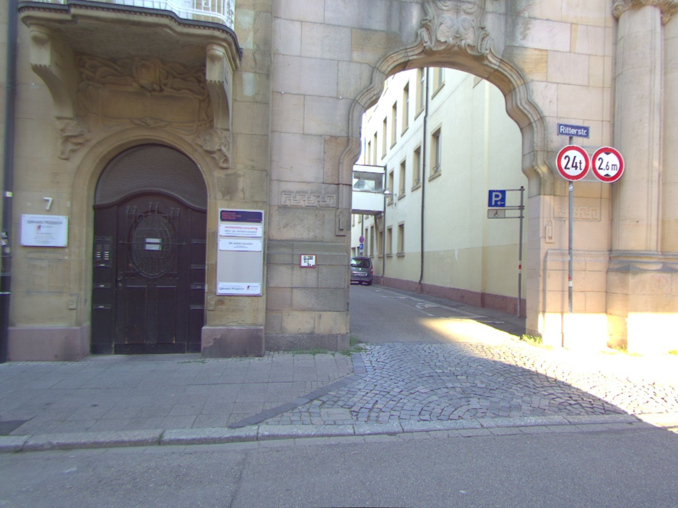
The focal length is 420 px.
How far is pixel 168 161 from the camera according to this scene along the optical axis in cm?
989

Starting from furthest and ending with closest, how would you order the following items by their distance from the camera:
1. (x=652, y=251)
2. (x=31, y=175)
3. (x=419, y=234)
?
(x=419, y=234), (x=652, y=251), (x=31, y=175)

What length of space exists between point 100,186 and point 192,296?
7.85 feet

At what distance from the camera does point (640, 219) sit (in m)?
6.73

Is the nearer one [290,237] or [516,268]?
[290,237]

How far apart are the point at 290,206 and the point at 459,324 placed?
4310 mm

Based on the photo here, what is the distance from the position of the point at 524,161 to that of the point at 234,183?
499 cm

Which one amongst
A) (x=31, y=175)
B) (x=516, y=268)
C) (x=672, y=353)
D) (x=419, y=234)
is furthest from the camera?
(x=419, y=234)

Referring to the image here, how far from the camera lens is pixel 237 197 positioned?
6.16 m

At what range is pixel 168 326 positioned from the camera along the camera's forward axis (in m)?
6.30

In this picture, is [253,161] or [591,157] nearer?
[253,161]

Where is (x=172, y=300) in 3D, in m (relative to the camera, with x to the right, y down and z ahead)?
(-2.43, 0.66, 6.31)

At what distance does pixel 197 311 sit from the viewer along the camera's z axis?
632cm

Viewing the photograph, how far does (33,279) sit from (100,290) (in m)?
0.77

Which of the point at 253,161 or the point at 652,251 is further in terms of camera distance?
the point at 652,251

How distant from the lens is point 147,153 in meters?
8.93

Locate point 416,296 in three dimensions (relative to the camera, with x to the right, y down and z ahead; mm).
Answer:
(2879, 1527, 15226)

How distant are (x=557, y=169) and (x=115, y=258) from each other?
706 centimetres

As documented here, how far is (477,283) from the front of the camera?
12.0 metres

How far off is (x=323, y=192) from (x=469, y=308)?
21.3 feet

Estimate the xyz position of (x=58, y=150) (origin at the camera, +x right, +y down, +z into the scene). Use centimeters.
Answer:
(-377, -134, 590)

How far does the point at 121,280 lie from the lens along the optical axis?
6265 millimetres

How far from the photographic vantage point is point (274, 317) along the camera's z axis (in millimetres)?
6445
